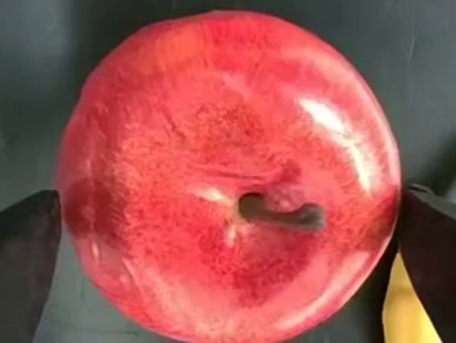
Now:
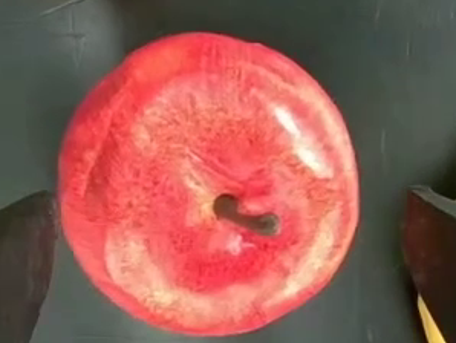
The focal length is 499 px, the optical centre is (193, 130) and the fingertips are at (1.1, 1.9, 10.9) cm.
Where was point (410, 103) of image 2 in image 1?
[404, 109]
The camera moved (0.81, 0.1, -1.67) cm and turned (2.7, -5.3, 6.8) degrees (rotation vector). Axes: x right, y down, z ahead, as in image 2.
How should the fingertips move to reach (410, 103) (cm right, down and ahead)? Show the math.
In image 1: (404, 109)
Lens distortion: small
Corrected for the turn = (404, 109) rotated by (-2.7, 5.3, -6.8) degrees = (457, 103)
Shift in x = 457 − 410 = 47 px
Pixels from centre = 457 − 193 = 264 px
Depth = (focal length × move right − pixels from centre × move ahead) ÷ shift = (499 × 0.81 − 264 × (-1.67)) ÷ 47 = (404.19 − (-440.88)) ÷ 47 = 845.07 ÷ 47 = 18.0 cm
Right of the camera = (x − centre x) × depth ÷ focal length = (410 − 193) × 18.0 ÷ 499 = 7.8 cm
Down from the camera = (y − centre y) × depth ÷ focal length = (103 − 130) × 18.0 ÷ 499 = -1.0 cm
From the fingertips = (right, down, depth) − fingertips = (7.8, -1.0, 18.0) − (1.1, 1.9, 10.9) = (6.7, -2.9, 7.1) cm
If I closed now, would that point be between the fingertips? no
